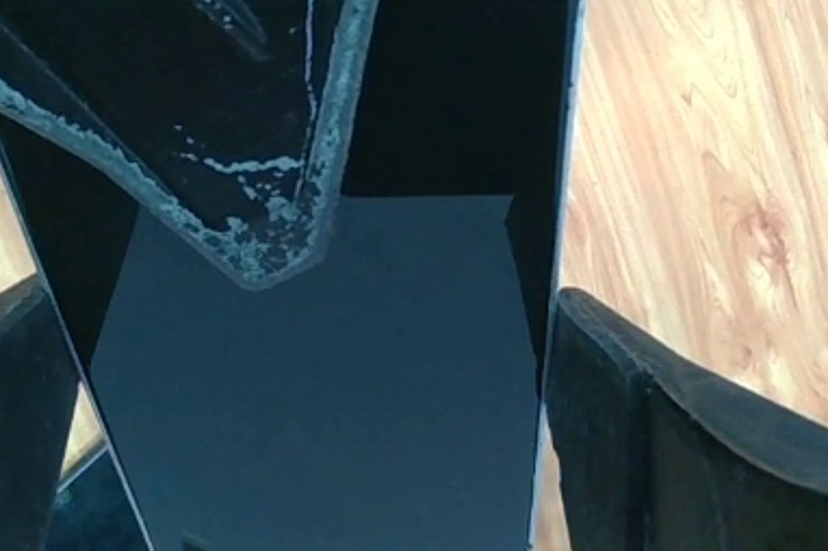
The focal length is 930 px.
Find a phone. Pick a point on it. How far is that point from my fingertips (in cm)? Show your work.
Where the fingertips would meet: pixel (311, 296), depth ≈ 14.9 cm
Phone: pixel (321, 404), depth ≈ 14.1 cm
Forward = object depth - fingertip depth = 14.1 - 14.9 = -0.8 cm
Right of the fingertips ≈ 0.2 cm
Down from the fingertips ≈ 1.5 cm
Straight-line distance = √(forward² + right² + down²) = √((-0.8)² + 0.2² + 1.5²) = 1.7 cm
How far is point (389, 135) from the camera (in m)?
0.11
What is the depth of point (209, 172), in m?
0.10
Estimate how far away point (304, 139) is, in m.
0.10
